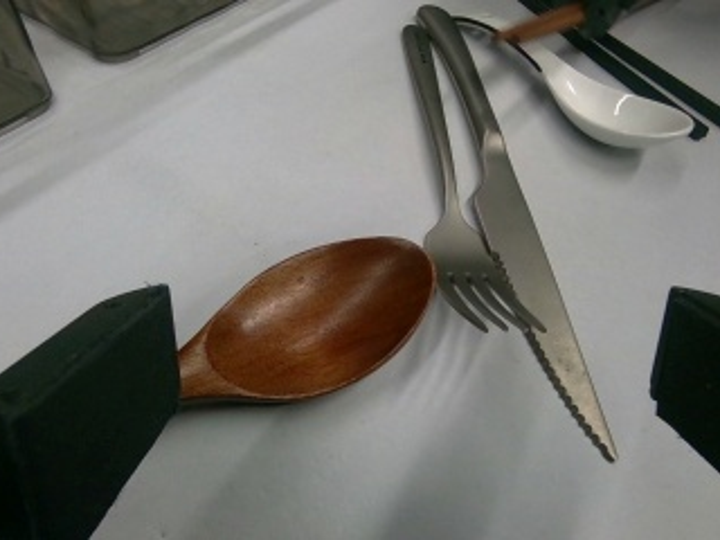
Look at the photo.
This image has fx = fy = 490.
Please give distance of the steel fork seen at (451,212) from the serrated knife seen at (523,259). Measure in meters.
0.030
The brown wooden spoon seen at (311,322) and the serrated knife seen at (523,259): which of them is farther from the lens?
serrated knife
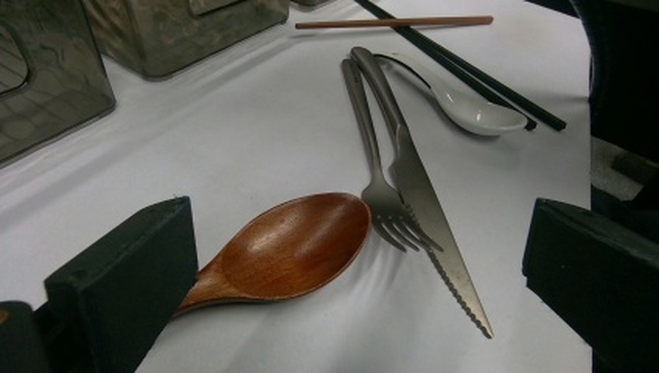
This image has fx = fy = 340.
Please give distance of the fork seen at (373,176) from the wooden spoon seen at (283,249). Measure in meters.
0.073
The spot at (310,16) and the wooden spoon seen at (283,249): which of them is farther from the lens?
spot at (310,16)
